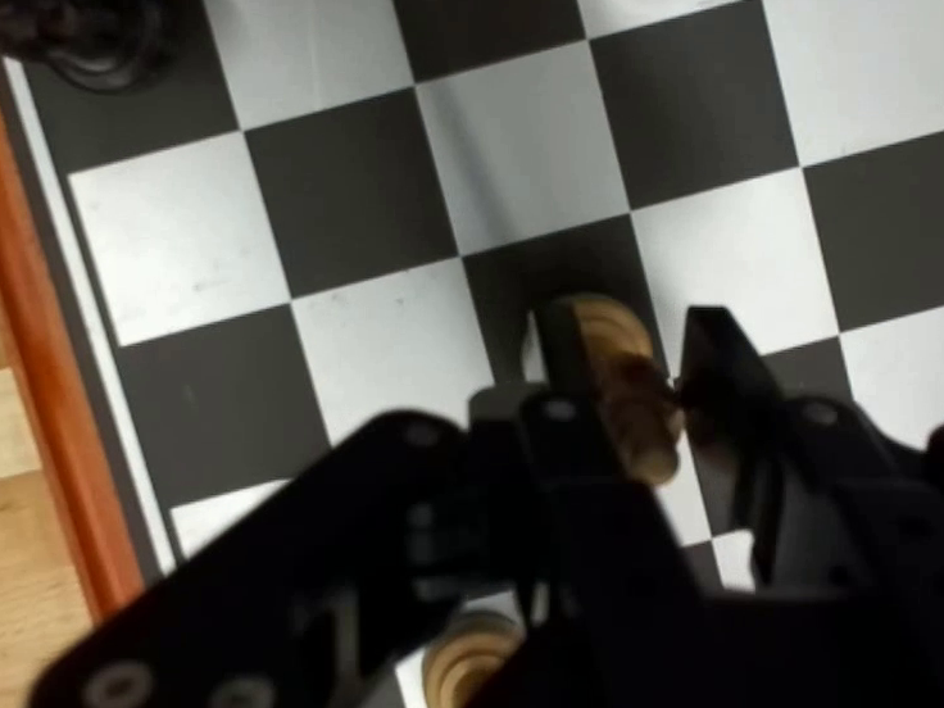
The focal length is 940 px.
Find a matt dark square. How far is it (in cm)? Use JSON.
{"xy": [520, 275], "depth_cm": 21.5}
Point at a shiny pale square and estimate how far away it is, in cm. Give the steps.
Position in the image: (739, 257)
Opposite edges: (651, 295), (820, 250)
Span in the image = sqrt((820 - 651)^2 + (295 - 250)^2) = 175 px
True span ≈ 4.0 cm
Distance from the camera = focal length * true span / span in the image = 940 * 4.0 / 175 = 21.5 cm
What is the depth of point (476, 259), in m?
0.215
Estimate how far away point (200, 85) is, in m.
0.209
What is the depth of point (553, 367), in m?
0.142
